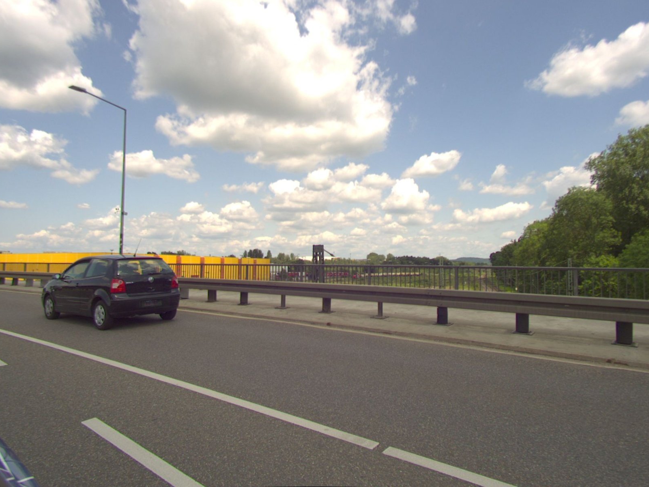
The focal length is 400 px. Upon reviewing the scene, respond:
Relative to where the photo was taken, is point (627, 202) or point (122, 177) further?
point (627, 202)

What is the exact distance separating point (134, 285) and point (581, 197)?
78.6 meters

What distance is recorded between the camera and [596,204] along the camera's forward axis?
7093cm

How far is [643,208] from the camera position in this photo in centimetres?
7039

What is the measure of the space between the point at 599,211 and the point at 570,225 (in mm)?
5299

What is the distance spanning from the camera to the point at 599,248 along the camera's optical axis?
68.9 m

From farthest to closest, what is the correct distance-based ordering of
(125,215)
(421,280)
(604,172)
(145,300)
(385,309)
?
1. (604,172)
2. (125,215)
3. (421,280)
4. (385,309)
5. (145,300)

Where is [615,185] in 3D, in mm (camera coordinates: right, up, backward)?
(53114, 10236, -75372)

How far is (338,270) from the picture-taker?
12164 mm

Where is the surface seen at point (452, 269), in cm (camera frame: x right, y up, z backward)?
(318, -64, -1018)

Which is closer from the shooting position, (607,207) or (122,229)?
(122,229)

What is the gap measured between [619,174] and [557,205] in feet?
35.4

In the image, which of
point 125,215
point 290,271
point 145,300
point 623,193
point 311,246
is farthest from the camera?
point 623,193

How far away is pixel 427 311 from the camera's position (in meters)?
9.11

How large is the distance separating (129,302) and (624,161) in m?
97.1

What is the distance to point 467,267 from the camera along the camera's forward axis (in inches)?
385

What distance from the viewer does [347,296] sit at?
27.2 feet

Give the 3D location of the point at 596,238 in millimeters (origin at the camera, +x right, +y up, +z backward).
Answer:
(45676, 886, -69444)

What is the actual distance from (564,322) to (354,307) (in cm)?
445

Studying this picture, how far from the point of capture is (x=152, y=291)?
7222mm

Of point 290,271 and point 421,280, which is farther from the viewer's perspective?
point 290,271

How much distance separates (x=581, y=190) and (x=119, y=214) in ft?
248

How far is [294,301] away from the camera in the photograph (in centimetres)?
1115
